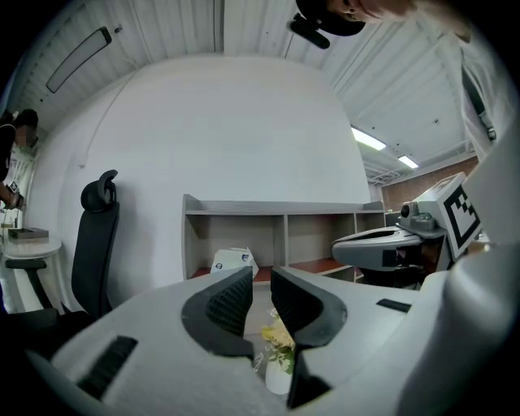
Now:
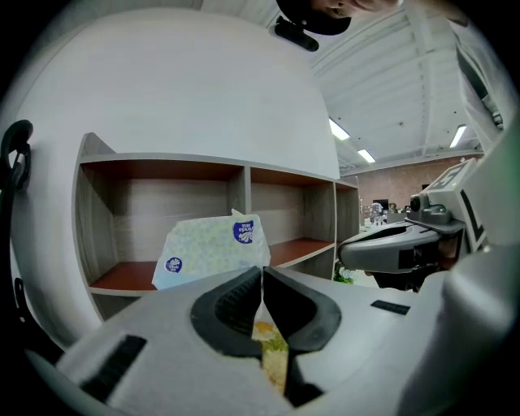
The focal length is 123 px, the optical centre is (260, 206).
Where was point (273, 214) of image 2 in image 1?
[307, 238]
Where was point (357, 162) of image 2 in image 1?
[401, 168]
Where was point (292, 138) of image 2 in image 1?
[322, 175]
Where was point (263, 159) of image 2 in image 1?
[300, 198]
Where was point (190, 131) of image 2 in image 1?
[247, 183]
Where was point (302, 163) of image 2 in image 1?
[331, 195]
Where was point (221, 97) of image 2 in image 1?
[264, 153]
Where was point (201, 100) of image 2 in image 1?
[250, 158]
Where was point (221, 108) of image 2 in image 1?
[265, 162]
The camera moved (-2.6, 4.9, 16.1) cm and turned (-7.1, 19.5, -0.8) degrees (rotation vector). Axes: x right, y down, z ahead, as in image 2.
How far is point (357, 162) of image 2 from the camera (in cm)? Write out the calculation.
In image 1: (401, 168)
Lens distortion: too large to triangulate
Estimated depth ≈ 379.0 cm
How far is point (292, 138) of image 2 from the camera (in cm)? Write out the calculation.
In image 1: (322, 175)
Lens distortion: too large to triangulate
Estimated depth ≈ 45.5 cm
